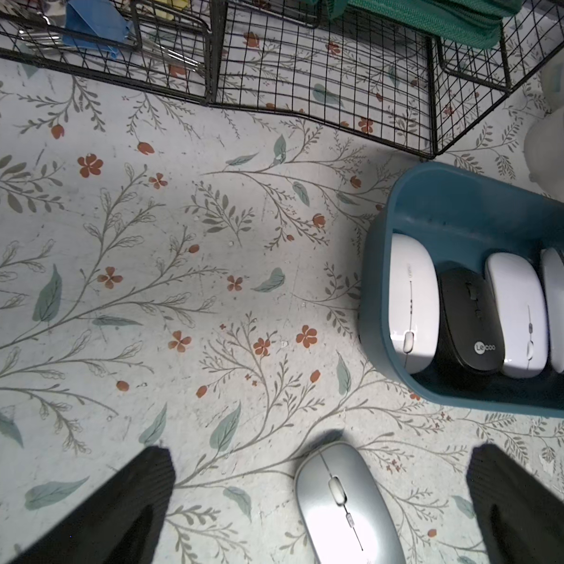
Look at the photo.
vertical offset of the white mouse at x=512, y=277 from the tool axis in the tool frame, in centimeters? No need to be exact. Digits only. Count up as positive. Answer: -4
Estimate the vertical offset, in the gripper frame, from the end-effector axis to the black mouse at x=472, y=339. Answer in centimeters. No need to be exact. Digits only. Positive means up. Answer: -7
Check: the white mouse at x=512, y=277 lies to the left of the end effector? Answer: no
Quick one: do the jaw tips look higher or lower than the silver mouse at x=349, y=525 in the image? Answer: higher
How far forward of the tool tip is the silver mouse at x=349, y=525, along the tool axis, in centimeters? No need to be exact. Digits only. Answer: 6
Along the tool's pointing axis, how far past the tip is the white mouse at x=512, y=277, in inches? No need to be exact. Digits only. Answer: 8
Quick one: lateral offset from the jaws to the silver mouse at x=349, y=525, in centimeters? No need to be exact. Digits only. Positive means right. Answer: +2
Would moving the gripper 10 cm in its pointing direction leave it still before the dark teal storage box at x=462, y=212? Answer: yes
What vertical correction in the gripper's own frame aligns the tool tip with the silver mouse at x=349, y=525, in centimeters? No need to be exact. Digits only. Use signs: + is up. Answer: -14
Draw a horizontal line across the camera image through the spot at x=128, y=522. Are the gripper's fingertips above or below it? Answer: above
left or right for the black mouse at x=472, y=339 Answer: right
